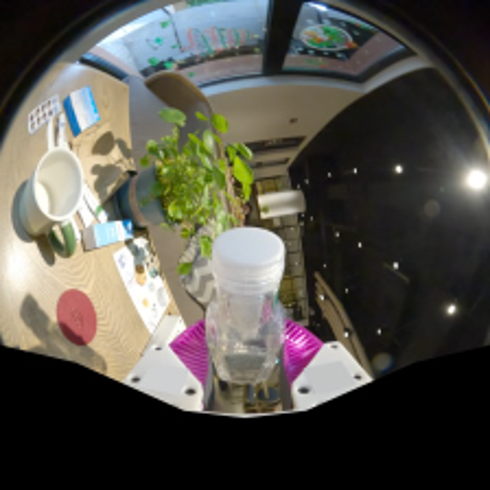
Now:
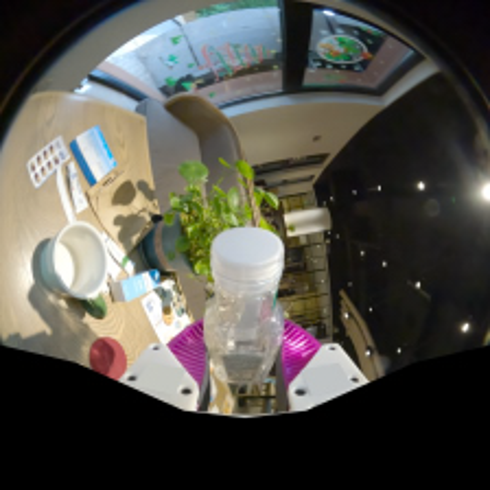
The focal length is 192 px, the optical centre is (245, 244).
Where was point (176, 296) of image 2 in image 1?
[149, 256]
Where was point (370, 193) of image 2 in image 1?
[346, 176]
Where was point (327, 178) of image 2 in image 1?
[302, 161]
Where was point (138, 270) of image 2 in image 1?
[111, 219]
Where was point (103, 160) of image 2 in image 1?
[89, 113]
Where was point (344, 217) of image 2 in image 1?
[318, 200]
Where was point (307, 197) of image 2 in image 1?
[281, 180]
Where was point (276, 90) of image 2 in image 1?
[256, 72]
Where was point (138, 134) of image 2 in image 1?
[122, 99]
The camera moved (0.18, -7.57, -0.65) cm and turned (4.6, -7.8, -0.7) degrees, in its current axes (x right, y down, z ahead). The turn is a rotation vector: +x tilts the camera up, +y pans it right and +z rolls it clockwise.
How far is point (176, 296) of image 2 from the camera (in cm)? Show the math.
Same point in image 1: (149, 256)
Lens distortion: too large to triangulate
Estimated depth ≈ 48.1 cm
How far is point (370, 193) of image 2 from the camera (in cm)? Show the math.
Same point in image 1: (346, 176)
Lens distortion: too large to triangulate
Estimated depth ≈ 315.0 cm
